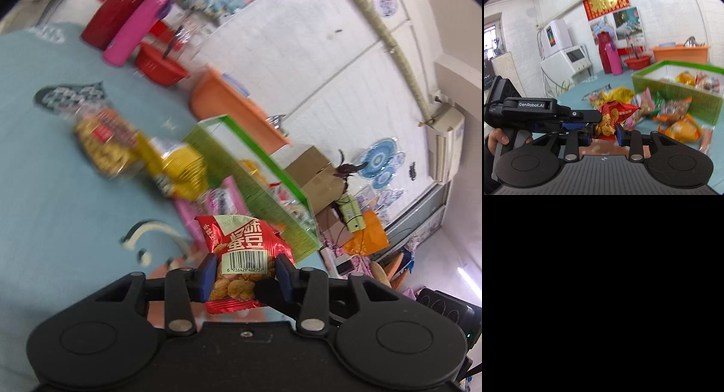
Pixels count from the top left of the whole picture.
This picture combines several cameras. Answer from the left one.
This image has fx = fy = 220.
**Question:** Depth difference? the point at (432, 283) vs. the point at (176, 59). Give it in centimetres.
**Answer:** 185.5 cm

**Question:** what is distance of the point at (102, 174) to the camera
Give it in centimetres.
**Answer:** 19.2 cm

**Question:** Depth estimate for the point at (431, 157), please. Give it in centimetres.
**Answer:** 125.7 cm

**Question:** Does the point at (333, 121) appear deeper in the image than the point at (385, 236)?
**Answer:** Nope

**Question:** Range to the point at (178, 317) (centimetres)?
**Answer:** 6.4 cm

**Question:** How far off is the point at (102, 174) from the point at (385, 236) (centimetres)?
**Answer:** 150.0 cm

